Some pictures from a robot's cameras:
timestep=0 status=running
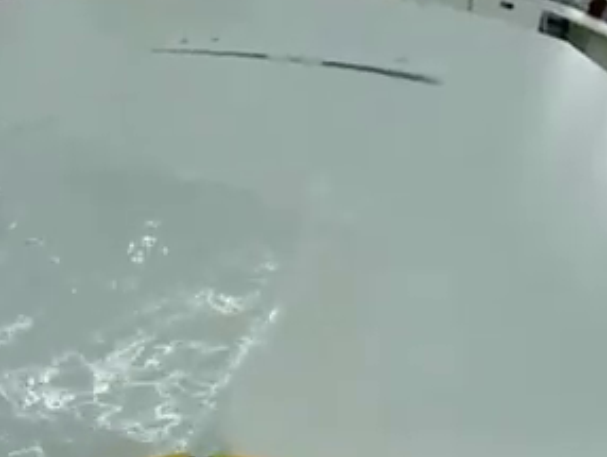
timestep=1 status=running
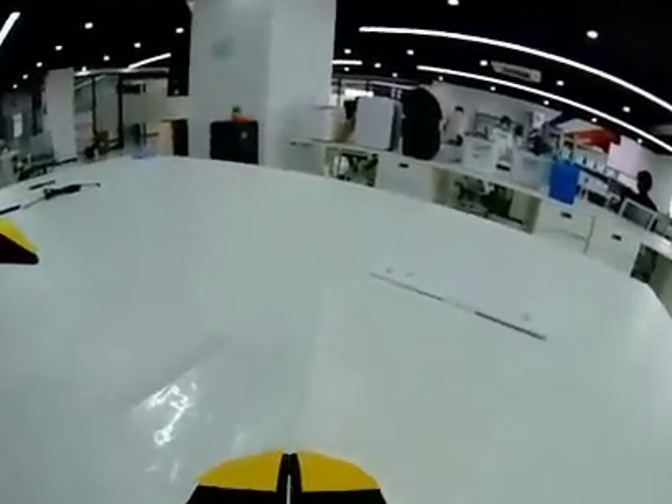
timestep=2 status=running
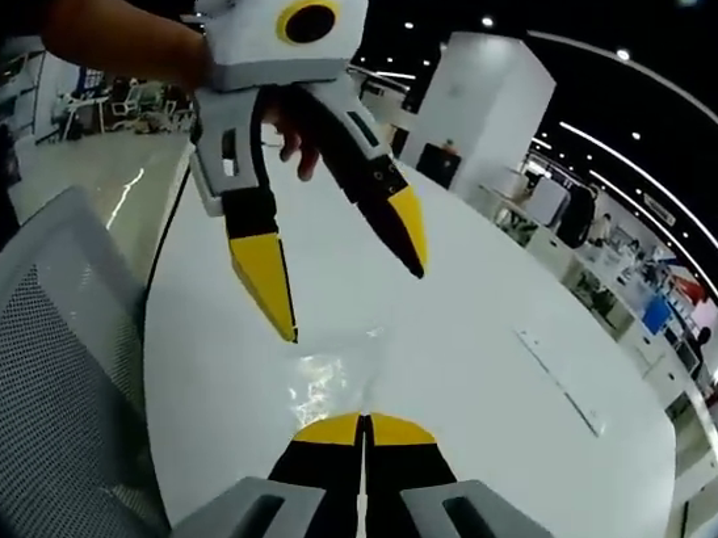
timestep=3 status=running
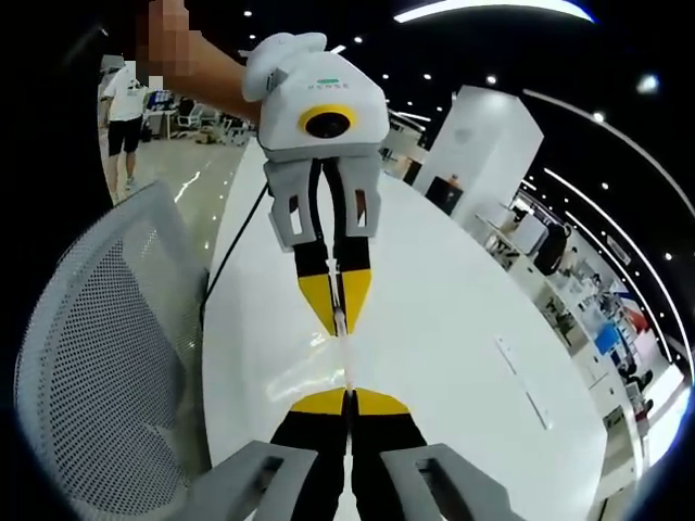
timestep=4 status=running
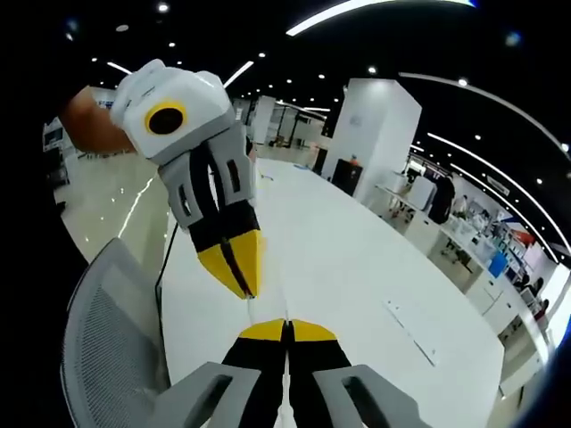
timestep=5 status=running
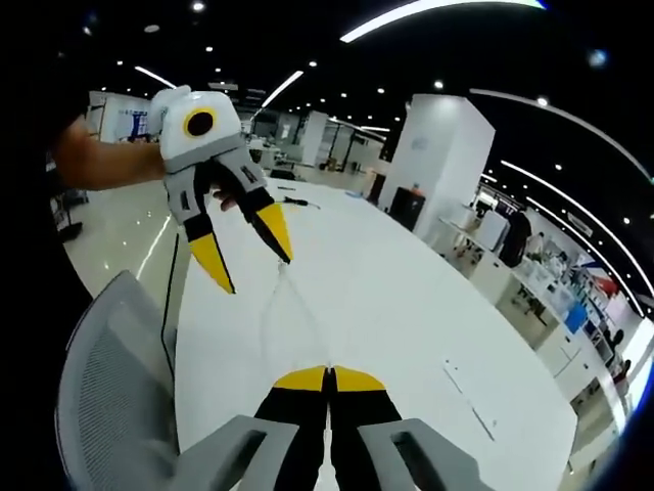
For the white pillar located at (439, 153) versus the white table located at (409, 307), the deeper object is the white pillar.
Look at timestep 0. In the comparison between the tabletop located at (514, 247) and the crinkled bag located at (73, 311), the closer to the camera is the crinkled bag.
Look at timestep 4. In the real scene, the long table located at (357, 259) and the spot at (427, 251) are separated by 2.161 m, point to point.
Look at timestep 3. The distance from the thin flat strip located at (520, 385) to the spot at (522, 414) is 0.081 m.
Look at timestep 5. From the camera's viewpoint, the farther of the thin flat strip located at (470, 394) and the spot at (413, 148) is the spot at (413, 148).
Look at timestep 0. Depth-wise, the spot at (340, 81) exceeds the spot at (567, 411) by 0.250 m.
